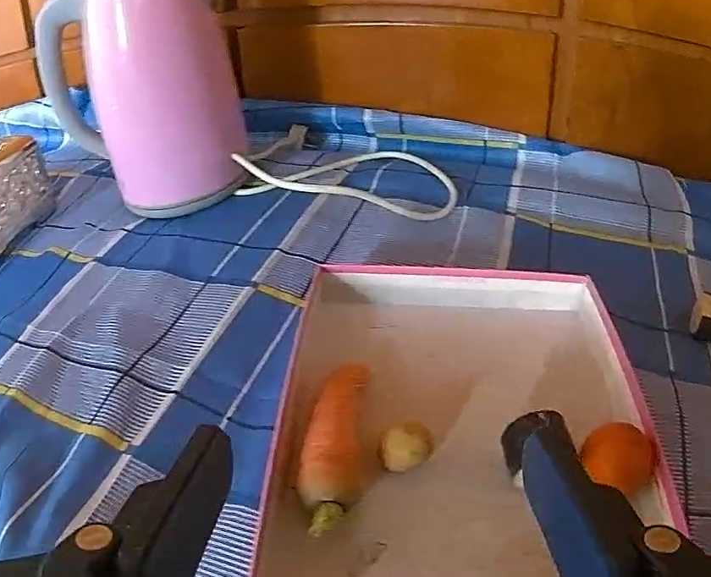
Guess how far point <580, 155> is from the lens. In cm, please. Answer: 51.9
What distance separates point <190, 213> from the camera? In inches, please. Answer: 18.8
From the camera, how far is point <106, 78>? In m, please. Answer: 0.400
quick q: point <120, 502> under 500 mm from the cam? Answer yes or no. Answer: Yes
